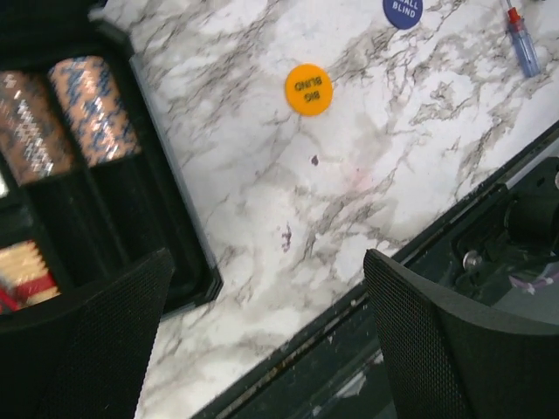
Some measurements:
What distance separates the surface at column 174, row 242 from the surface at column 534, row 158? About 0.46 m
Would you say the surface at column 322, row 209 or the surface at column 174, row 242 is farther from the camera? The surface at column 322, row 209
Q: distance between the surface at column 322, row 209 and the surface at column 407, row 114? About 0.14 m
